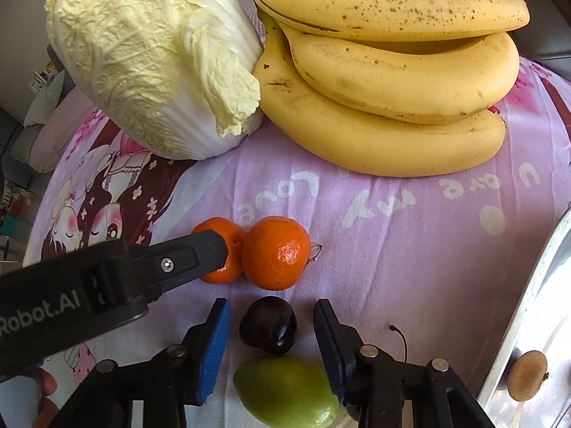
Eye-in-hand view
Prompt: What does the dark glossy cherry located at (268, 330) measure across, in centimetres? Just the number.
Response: 2.7

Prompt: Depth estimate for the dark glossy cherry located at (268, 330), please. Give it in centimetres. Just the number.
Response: 11.0

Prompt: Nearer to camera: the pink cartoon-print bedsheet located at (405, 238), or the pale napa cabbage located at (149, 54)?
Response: pale napa cabbage

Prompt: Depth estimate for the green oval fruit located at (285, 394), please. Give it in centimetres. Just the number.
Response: 9.1

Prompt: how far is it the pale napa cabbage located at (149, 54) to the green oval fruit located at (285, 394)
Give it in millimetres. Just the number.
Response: 157

